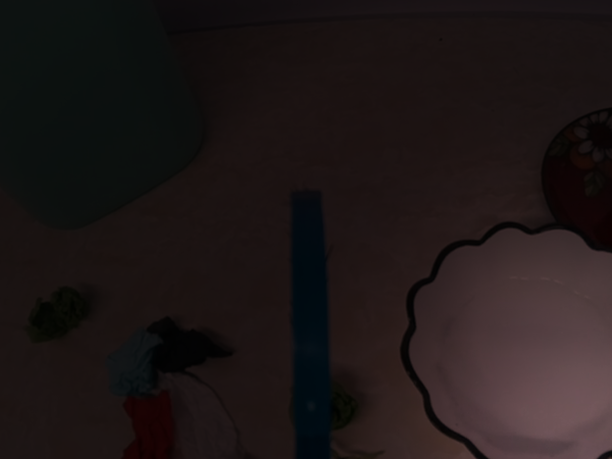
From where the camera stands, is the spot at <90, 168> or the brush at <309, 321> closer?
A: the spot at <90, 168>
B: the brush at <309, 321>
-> B
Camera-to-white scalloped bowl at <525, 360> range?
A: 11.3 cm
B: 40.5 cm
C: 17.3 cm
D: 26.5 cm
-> D
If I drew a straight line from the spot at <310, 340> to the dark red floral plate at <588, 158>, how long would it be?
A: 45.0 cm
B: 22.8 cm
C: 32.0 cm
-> C
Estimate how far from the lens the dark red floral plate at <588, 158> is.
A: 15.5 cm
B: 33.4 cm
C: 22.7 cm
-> B
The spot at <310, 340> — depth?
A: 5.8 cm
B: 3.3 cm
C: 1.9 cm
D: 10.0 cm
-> D
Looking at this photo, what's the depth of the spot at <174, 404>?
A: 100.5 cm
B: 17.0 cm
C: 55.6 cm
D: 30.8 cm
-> D
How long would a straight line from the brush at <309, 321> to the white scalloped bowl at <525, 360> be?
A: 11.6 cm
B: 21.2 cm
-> B
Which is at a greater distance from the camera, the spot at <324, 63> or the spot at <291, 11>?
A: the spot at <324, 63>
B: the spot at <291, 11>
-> B
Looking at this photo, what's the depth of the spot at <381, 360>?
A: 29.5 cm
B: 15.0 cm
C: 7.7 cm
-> A
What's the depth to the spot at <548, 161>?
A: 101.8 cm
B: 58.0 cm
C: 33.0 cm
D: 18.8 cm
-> C
